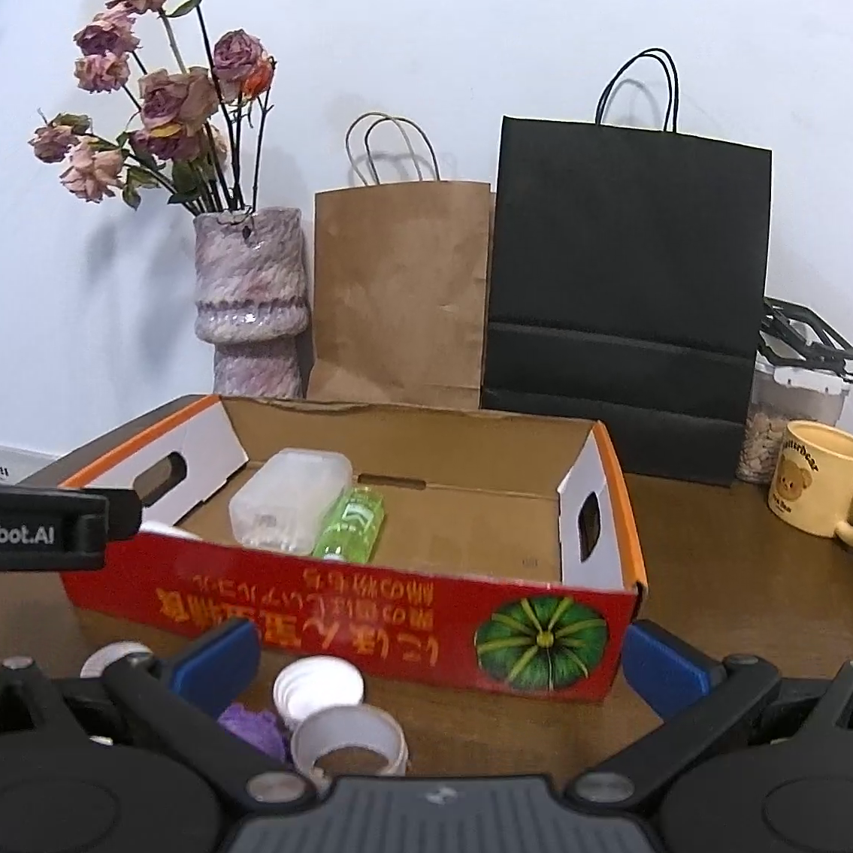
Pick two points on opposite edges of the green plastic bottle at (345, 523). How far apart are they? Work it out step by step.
Real size ≈ 3.6 cm
Endpoints: (326, 517), (378, 533)
Size in pixels = √((378 - 326)² + (533 - 517)²) = 54 px
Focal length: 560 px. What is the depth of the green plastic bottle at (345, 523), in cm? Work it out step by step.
Depth = focal length · real size / size in pixels = 560 · 3.6 / 54 = 37.3 cm
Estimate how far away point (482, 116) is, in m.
0.515
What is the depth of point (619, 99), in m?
0.471
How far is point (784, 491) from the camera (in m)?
0.432
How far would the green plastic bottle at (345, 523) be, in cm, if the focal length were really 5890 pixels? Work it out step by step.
Depth = focal length · real size / size in pixels = 5890 · 3.6 / 54 = 392.7 cm
